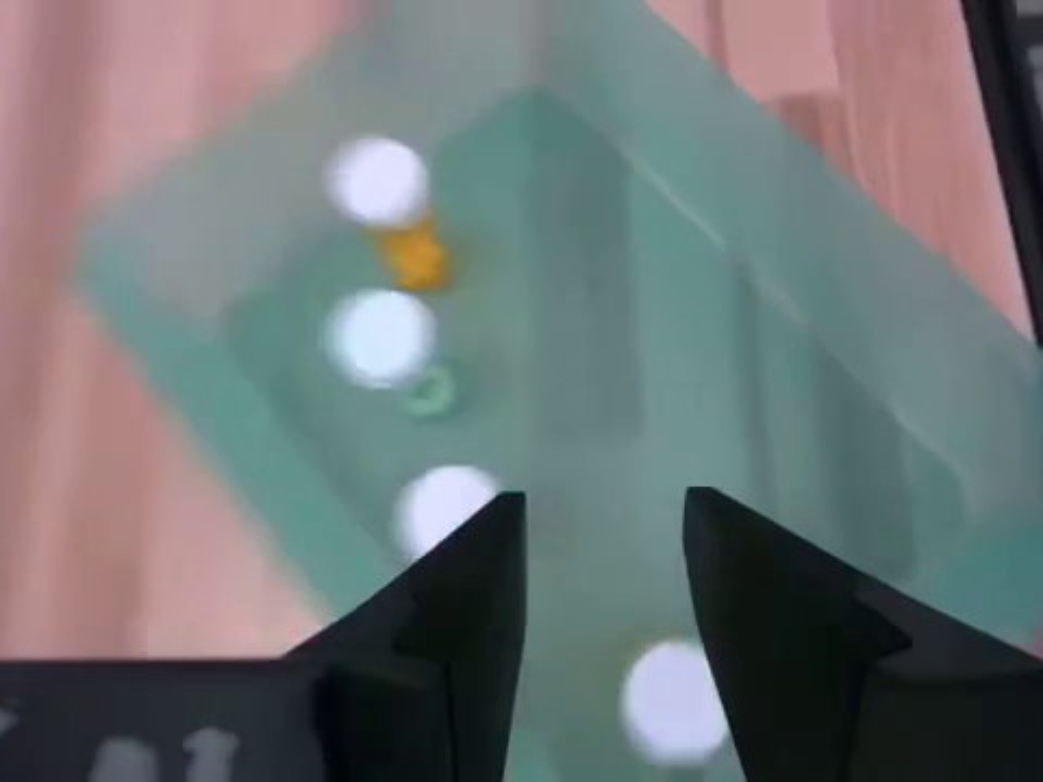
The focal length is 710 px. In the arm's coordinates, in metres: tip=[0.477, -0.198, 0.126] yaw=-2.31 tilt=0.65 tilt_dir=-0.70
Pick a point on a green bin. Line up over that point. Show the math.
Green bin: at (857, 326)
Where the gripper would land: (581, 572)
Error right in the image: about 0.096 m
Error up in the image: about 0.082 m
Image right, in the arm's axes = (cos(yaw), sin(yaw)) = (cos(-2.31), sin(-2.31)) = (-0.674, -0.739)
Image up, in the arm's axes = (-sin(yaw), cos(yaw)) = (0.739, -0.674)
Move = error right * image right + error up * image up = 0.096 * (-0.674, -0.739) + 0.082 * (0.739, -0.674) = (-0.004, -0.126) m
Target = tip + move = (0.477, -0.198) + (-0.004, -0.126) = (0.473, -0.324) m
Length of the move = sqrt((-0.004)^2 + (-0.126)^2) = 0.126 m
Already lined up (within 0.02 m)? 0.126 >= 0.02, so no
